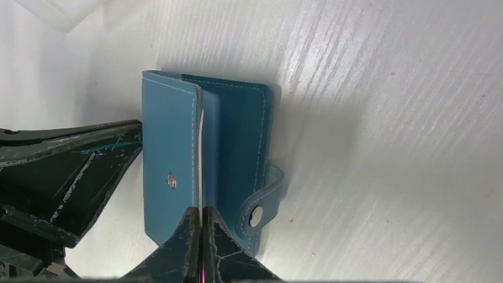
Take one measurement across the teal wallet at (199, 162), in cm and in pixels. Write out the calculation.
Real size ≈ 6.6 cm
Opposite edges: (144, 162), (267, 162)
Size in pixels = 267 − 144 = 123 px
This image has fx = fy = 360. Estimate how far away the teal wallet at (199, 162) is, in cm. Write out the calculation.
Distance = focal length × real size / size in pixels = 360 × 6.6 / 123 = 19.3 cm
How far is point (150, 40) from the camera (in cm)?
21.9
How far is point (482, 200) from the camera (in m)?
0.144
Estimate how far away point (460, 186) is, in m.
0.147
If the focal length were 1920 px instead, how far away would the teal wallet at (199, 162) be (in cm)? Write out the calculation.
Distance = focal length × real size / size in pixels = 1920 × 6.6 / 123 = 103.0 cm
